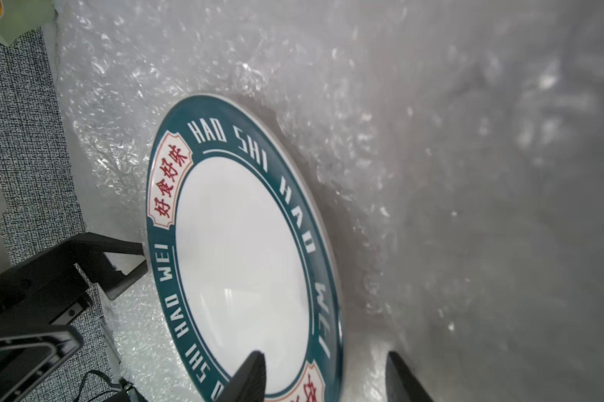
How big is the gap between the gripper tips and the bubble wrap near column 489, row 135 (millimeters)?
89 millimeters
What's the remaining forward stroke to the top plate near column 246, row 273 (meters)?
0.054 meters
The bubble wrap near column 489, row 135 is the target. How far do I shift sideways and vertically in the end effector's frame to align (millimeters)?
43 millimeters right, 77 millimeters up
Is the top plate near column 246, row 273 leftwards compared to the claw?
Yes
